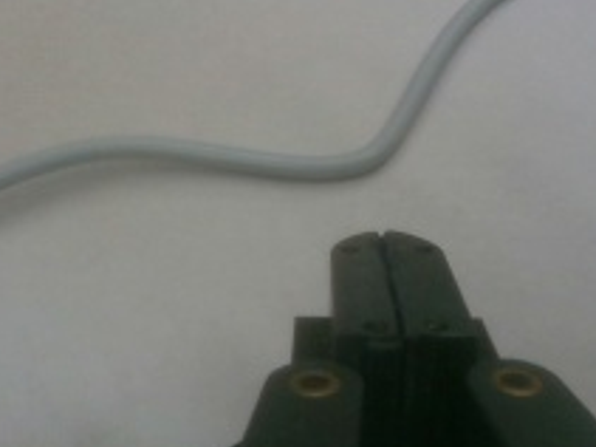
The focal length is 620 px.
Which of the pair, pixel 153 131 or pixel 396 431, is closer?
pixel 396 431

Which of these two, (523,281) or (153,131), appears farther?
(153,131)

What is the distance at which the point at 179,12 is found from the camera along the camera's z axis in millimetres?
228

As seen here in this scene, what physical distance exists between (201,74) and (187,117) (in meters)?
0.018

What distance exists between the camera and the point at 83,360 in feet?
0.558

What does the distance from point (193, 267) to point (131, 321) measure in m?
0.023

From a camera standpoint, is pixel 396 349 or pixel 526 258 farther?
pixel 526 258

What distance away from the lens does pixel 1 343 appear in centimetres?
17.4

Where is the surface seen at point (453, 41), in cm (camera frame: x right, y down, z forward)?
(5.4, -6.3, 21.0)

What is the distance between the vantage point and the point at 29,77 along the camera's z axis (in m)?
0.219

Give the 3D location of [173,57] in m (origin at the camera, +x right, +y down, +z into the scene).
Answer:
(-0.043, -0.058, 0.218)

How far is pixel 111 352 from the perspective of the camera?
0.171 meters

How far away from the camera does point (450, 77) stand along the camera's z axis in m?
0.206

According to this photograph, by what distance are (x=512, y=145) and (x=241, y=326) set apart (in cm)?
10.1

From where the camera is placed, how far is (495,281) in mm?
172

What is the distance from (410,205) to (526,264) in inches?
1.49

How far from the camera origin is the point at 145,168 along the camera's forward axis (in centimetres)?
19.8

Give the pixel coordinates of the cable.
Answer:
(196, 154)
